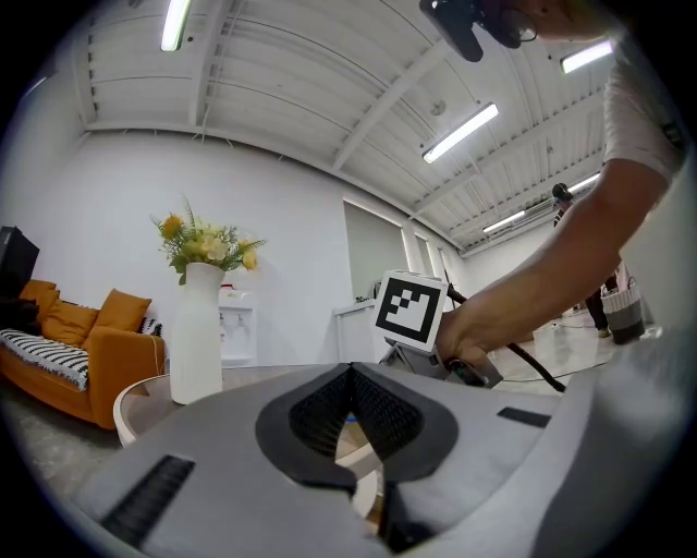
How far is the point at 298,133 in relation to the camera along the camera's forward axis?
1.701m

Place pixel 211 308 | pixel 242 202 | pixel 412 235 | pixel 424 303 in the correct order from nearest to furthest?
pixel 424 303, pixel 211 308, pixel 242 202, pixel 412 235

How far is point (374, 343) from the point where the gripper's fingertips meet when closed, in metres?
1.168

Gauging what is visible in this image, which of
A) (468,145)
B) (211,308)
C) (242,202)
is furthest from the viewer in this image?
(468,145)

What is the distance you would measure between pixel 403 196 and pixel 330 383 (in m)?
3.515

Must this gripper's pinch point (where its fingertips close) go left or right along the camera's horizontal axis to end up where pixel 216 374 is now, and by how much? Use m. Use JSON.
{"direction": "left", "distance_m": 0.244}

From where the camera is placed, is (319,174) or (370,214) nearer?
(319,174)

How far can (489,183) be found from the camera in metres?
2.504

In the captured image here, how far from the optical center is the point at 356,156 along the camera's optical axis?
83.82 inches

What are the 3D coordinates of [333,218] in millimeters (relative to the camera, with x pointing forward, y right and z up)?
(2057, -201, 784)

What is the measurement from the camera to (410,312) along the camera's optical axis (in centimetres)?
14.8

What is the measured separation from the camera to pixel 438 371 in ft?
0.420

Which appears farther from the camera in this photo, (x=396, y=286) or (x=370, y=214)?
(x=370, y=214)

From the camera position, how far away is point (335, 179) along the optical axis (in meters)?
2.395

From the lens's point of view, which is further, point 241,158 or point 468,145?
point 468,145

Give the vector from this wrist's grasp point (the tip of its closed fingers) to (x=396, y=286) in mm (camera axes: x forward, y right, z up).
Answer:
(50, 40, 46)

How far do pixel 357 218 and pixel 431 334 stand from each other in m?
2.563

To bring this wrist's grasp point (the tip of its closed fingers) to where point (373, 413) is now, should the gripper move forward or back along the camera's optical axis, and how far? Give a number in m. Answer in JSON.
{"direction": "back", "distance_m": 0.035}

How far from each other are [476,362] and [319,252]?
1726mm

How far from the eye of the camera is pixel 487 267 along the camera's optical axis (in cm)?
422.7

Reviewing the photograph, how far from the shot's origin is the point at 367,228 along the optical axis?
2549mm

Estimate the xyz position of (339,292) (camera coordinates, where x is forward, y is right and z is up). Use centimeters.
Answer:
(173.4, -10.7, -14.7)

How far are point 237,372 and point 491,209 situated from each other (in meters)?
5.237

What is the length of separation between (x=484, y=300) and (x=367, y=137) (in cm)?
262.3

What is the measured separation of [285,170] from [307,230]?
97.2 centimetres

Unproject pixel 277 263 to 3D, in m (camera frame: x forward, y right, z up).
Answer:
(1.439, -0.664, 0.144)

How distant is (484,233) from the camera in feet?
13.835
